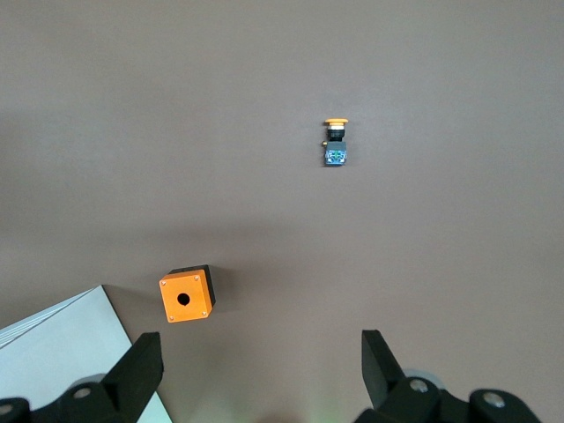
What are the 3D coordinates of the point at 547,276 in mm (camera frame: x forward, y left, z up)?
(622, -485, -117)

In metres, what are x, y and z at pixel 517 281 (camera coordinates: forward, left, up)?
(0.625, -0.432, -0.127)

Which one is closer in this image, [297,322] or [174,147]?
[174,147]

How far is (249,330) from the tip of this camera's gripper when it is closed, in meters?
0.520

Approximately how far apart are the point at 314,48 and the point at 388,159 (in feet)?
0.755

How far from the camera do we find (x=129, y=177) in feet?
2.028

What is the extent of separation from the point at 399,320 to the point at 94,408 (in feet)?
2.058

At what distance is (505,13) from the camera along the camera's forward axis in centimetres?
56.1

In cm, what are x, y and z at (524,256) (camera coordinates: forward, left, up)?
(61.8, -44.0, -8.0)

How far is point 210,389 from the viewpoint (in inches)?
26.52

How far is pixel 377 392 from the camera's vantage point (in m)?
0.125

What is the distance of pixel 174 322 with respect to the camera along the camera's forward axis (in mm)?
655

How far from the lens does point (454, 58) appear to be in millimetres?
573

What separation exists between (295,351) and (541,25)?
71.1 cm

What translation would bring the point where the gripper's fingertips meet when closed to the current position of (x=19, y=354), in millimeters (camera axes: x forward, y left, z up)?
(264, 324, -120)

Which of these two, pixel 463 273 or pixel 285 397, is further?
pixel 285 397

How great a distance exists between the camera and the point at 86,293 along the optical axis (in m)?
0.607

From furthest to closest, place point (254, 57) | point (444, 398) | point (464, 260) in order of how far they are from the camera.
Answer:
point (464, 260)
point (254, 57)
point (444, 398)

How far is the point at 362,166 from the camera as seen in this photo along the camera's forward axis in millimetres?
603

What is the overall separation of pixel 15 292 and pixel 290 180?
1.876ft

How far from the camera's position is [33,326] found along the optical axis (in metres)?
0.466

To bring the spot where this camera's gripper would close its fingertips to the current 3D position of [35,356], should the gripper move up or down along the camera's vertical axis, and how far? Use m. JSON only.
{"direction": "down", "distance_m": 0.131}

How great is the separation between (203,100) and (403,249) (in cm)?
44.7

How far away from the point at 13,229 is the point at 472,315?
87.9 cm

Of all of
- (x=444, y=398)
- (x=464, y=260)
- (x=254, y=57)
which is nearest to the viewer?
(x=444, y=398)

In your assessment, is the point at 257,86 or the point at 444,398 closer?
the point at 444,398

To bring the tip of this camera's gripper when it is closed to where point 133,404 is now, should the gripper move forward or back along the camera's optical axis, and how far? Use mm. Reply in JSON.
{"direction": "back", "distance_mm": 42}
